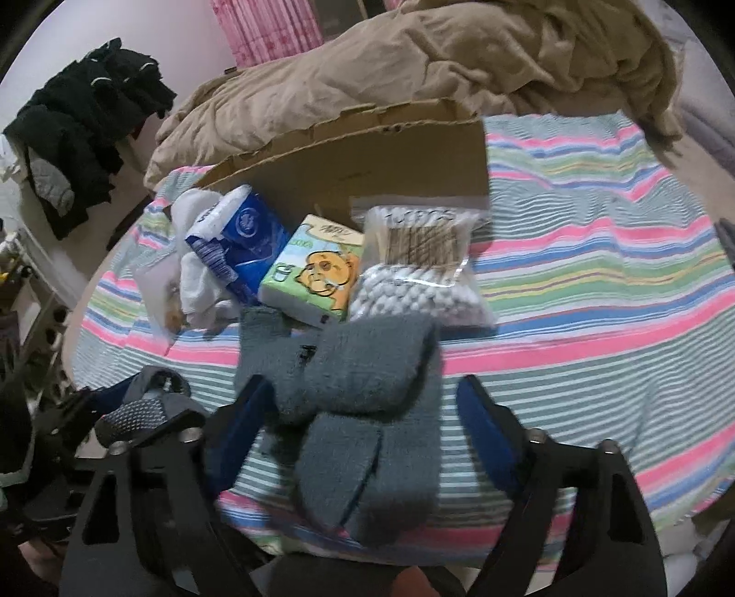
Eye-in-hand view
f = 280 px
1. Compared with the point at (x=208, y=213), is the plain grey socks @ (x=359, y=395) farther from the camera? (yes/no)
no
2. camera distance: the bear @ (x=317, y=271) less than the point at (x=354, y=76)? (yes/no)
yes
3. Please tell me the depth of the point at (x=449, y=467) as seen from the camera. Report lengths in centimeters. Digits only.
10.3
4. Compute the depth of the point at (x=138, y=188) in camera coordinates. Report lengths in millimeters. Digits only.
1278
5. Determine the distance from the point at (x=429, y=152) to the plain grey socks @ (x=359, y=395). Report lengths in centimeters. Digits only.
12.9
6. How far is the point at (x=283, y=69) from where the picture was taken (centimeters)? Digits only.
50.7
